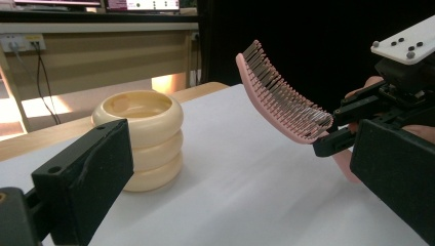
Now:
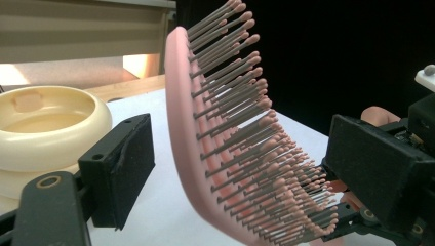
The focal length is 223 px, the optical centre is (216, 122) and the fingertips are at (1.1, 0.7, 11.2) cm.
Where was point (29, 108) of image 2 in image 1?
[121, 108]
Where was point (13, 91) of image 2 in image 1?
[112, 97]
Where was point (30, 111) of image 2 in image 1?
[122, 111]
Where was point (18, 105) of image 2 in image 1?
[115, 106]
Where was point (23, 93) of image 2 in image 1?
[117, 98]
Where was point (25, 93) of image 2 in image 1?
[119, 98]
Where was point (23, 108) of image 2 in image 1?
[117, 109]
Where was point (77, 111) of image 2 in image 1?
[154, 109]
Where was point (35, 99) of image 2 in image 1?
[125, 102]
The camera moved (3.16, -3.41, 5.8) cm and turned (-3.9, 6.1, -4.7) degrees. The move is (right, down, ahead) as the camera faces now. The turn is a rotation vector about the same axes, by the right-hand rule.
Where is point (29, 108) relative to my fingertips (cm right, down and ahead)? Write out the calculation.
Match in image 1: (121, 108)
Lens distortion: small
Without the rotation = (121, 108) rotated by (3.9, -6.1, 4.7) degrees = (93, 82)
Disparity in x = 93 - 29 = 64 px
Pixels from centre = 93 - 216 = -123 px
Depth = (focal length * move right - pixels from centre * move ahead) / disparity = (223 * 3.16 - (-123) * 5.8) / 64 = (704.68 - (-713.4)) / 64 = 1418.08 / 64 = 22.2 cm
Right of the camera: about -18.9 cm
Down from the camera: about -1.4 cm
From the fingertips = (right, down, depth) - fingertips = (-18.9, -1.4, 22.2) - (1.1, 0.7, 11.2) = (-20.0, -2.1, 11.0) cm
Between the fingers? no
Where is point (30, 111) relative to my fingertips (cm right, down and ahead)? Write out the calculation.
Match in image 1: (122, 111)
Lens distortion: small
Without the rotation = (122, 111) rotated by (3.9, -6.1, 4.7) degrees = (94, 86)
Disparity in x = 94 - 30 = 64 px
Pixels from centre = 94 - 216 = -122 px
Depth = (focal length * move right - pixels from centre * move ahead) / disparity = (223 * 3.16 - (-122) * 5.8) / 64 = (704.68 - (-707.6)) / 64 = 1412.28 / 64 = 22.1 cm
Right of the camera: about -18.7 cm
Down from the camera: about -1.1 cm
From the fingertips = (right, down, depth) - fingertips = (-18.7, -1.1, 22.1) - (1.1, 0.7, 11.2) = (-19.8, -1.8, 10.9) cm
Between the fingers? no
